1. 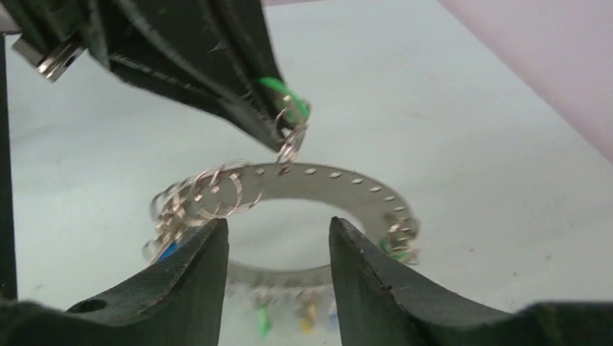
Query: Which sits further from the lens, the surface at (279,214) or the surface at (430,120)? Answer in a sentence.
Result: The farther one is the surface at (430,120).
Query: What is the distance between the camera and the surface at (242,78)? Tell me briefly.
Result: Approximately 14.6 centimetres.
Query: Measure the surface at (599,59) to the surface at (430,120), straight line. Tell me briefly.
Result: Around 23.1 centimetres, point to point.
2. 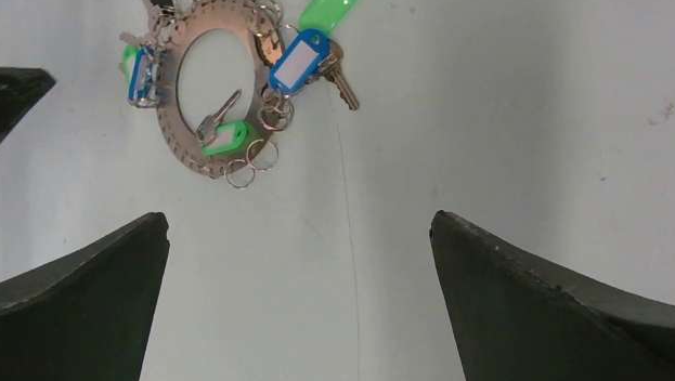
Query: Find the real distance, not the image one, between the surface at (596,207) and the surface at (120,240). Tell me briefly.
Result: ~22.2 centimetres
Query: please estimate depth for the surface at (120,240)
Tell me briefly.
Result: About 11.0 centimetres.
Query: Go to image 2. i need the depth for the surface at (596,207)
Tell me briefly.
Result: 23.9 centimetres from the camera.
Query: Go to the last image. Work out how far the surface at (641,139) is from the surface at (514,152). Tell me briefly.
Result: ~5.6 centimetres
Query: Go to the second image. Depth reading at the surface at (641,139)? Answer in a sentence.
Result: The camera is 22.8 centimetres from the surface at (641,139).
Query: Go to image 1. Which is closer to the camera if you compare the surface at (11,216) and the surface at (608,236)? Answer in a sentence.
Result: The nearer one is the surface at (11,216).
